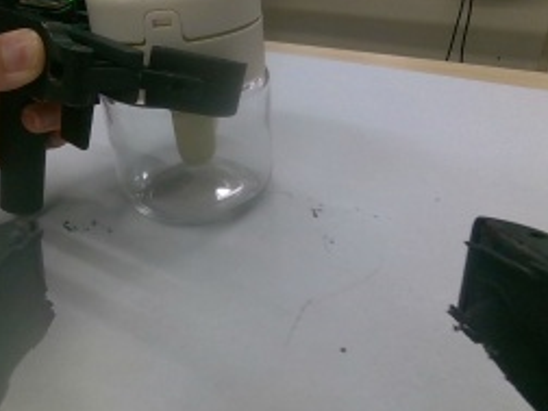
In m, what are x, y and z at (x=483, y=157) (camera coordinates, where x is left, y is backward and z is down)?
(-0.120, -0.292, -0.028)

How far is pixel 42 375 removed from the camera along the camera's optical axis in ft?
0.541

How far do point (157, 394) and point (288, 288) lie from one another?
70 millimetres

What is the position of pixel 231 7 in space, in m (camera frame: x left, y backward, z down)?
(0.018, -0.192, -0.081)

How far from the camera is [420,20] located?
4.672ft

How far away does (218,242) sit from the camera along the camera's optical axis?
0.749 ft

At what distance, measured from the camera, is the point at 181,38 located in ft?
0.613

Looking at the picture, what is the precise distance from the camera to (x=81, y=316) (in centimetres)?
18.9

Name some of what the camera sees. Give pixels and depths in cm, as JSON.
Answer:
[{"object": "jar", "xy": [207, 168], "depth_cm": 22.5}]

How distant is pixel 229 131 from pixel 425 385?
13.1cm

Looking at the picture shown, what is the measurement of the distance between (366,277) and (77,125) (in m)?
0.144

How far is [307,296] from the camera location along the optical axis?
199 mm

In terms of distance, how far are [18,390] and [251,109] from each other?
15.2 cm

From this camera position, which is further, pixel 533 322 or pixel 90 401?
pixel 90 401

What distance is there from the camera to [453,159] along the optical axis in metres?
0.291

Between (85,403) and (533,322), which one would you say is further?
(85,403)

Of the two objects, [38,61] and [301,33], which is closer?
[38,61]

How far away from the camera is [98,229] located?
23.9 centimetres
